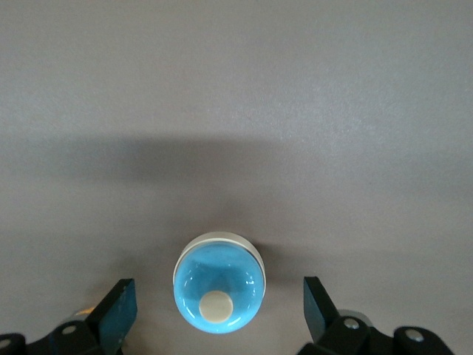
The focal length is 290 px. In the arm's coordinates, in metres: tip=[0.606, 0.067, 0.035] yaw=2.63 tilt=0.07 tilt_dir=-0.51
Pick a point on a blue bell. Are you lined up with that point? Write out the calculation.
Blue bell: pixel (220, 283)
Where the gripper would land: (220, 278)
Offset right in the picture: about 0.001 m
Offset up in the picture: about -0.003 m
Picture right, in the arm's axes = (cos(yaw), sin(yaw)) = (cos(2.63), sin(2.63)) = (-0.872, 0.490)
Picture up, in the arm's axes = (-sin(yaw), cos(yaw)) = (-0.490, -0.872)
Move = offset right * picture right + offset up * picture up = 0.001 * (-0.872, 0.490) + (-0.003) * (-0.490, -0.872) = (0.001, 0.003) m
Goal = tip + move = (0.606, 0.067) + (0.001, 0.003) = (0.607, 0.070) m
Distance to move = sqrt(0.001^2 + 0.003^2) = 0.003 m
Lined up (within 0.02 m)? 0.003 < 0.02, so yes
